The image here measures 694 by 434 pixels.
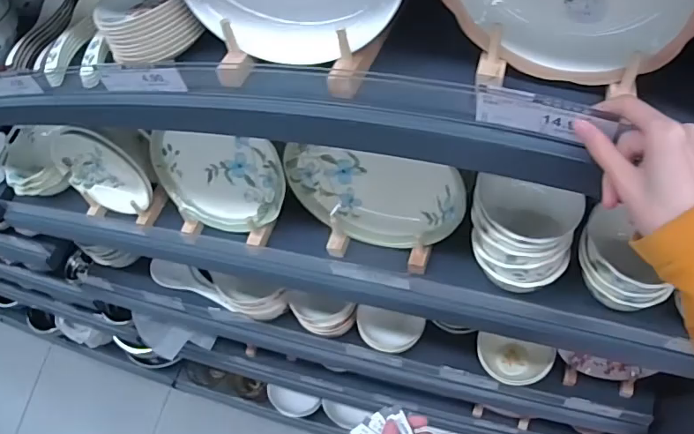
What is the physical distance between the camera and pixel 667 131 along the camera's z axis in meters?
0.282

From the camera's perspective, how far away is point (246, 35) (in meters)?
0.461

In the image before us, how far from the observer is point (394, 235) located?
664mm

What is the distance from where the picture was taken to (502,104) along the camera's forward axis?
36.6 cm

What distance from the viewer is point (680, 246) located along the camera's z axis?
27.8 centimetres

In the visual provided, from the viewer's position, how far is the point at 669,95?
429 mm
